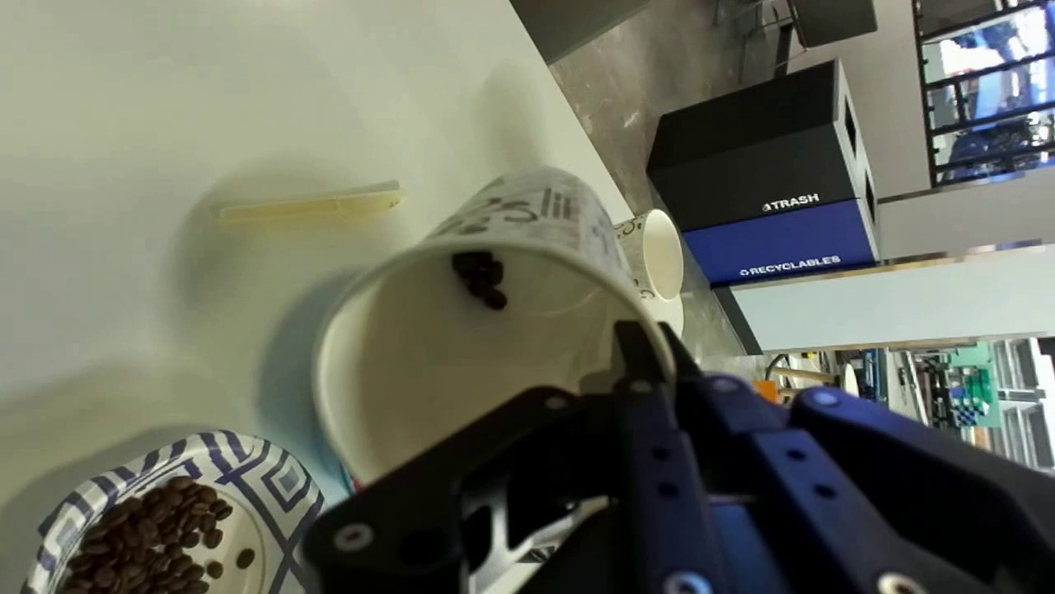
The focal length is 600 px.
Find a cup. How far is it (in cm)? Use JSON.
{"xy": [649, 240], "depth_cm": 57.0}
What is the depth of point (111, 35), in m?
0.317
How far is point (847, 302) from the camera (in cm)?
299.0
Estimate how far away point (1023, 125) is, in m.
3.779
